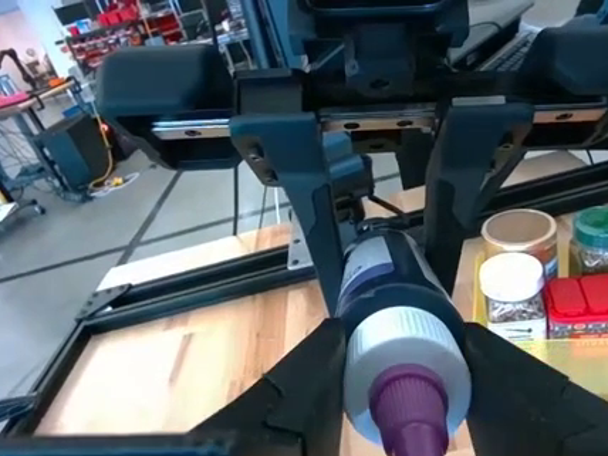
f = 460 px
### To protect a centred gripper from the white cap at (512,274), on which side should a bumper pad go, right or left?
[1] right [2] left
1

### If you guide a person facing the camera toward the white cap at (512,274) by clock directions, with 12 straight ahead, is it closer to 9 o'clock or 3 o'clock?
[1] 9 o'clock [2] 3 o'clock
1

